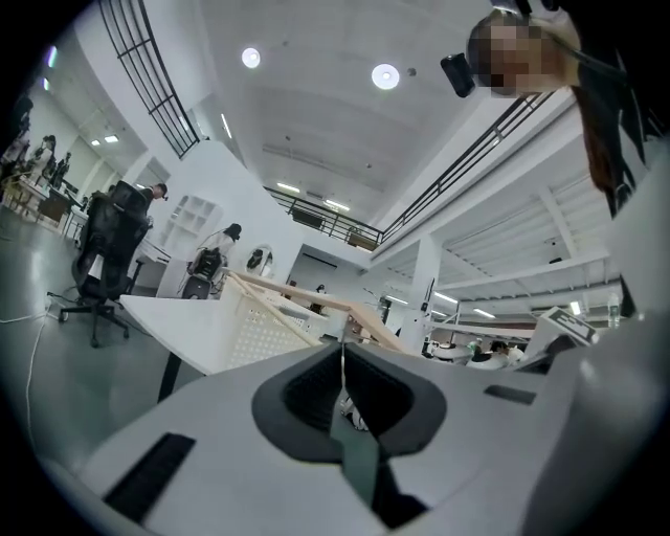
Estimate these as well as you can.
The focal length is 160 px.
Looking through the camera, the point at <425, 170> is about 11 feet away.
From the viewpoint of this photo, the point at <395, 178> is 17 feet away.
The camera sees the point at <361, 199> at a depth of 22 feet.
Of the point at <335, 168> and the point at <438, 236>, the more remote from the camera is the point at <335, 168>.
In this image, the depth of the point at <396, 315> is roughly 22 feet.
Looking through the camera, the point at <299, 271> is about 16 feet away.
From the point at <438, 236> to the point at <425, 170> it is 9 feet.
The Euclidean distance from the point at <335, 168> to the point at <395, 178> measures 8 feet.
